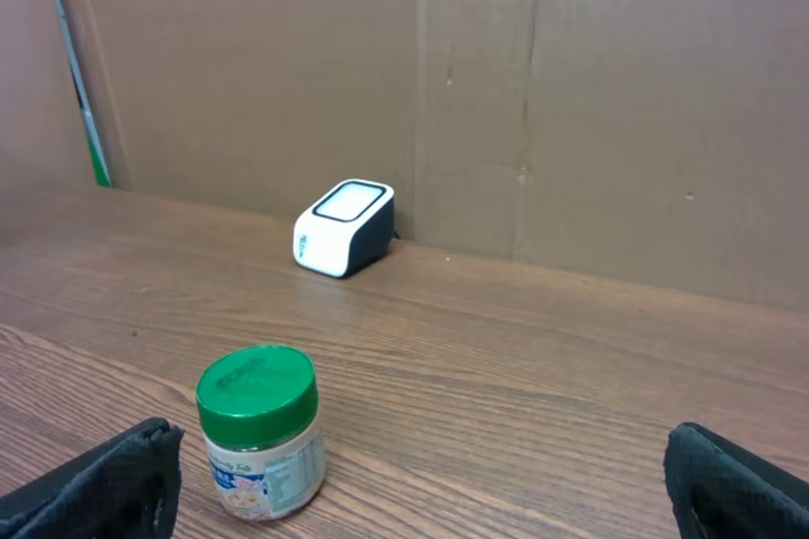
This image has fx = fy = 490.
the green-lidded jar approach depth from the fingertips: 13.9 cm
lateral move to align with the green-lidded jar: 9.8 cm to the left
